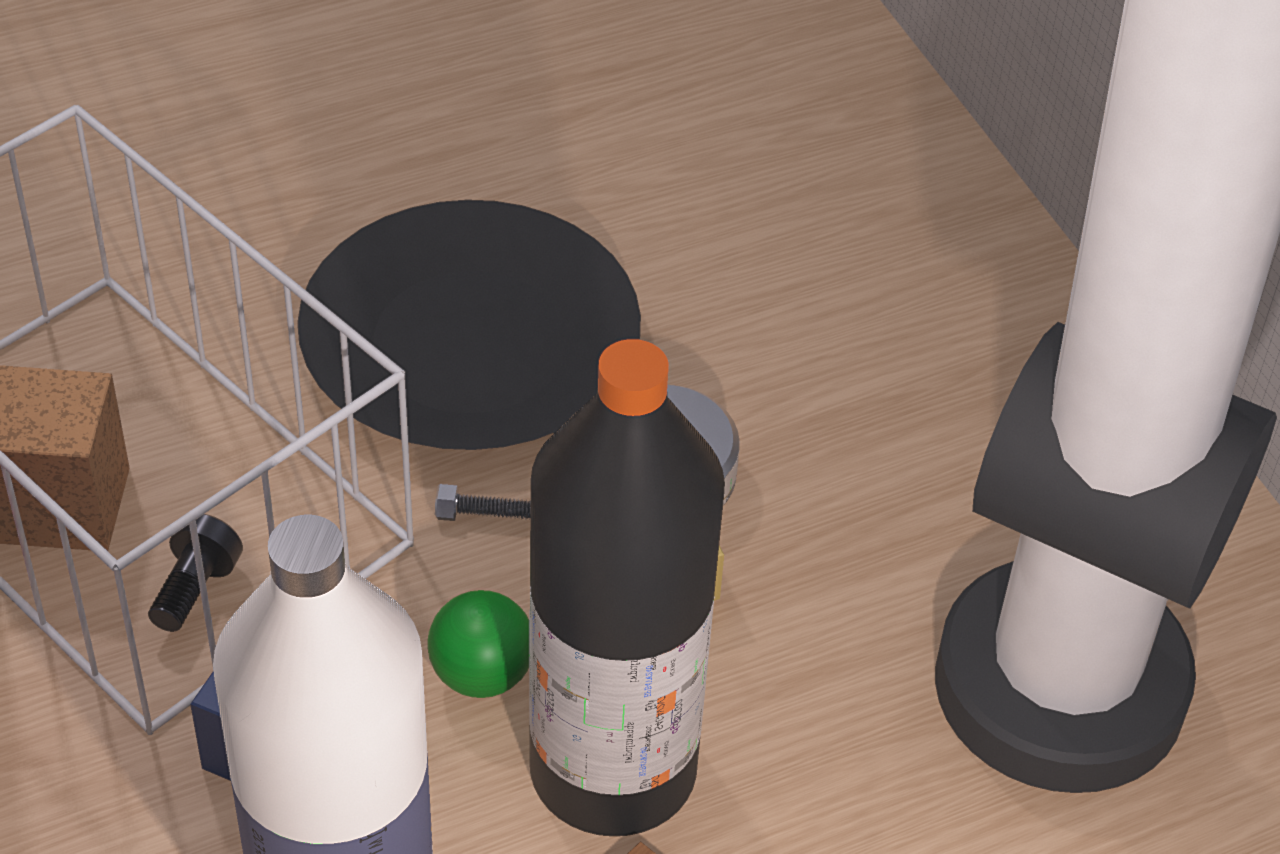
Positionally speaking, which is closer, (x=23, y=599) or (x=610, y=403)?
(x=610, y=403)

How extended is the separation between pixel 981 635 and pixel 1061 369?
23.9cm

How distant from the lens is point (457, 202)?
1526 millimetres

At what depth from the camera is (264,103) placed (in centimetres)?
161.2

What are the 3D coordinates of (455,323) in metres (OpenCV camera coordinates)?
(-0.111, -0.062, 1.485)

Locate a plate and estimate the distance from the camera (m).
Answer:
[469,321], 1.486 m

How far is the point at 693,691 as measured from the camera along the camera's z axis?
1195mm

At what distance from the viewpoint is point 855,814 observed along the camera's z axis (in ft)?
4.18

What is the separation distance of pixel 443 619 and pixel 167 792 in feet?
0.55

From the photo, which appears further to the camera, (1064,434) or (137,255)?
(137,255)

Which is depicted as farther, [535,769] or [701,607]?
[535,769]

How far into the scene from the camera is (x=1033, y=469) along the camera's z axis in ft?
3.78

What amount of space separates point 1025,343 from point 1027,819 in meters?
0.34

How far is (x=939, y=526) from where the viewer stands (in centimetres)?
140.1

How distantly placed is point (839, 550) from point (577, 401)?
0.579ft

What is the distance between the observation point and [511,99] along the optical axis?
5.327 ft

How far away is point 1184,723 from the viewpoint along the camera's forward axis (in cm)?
131.9

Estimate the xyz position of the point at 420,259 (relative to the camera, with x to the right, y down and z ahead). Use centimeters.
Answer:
(-13.5, -10.3, 151.2)

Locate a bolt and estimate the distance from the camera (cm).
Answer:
(183, 573), 132.5 cm
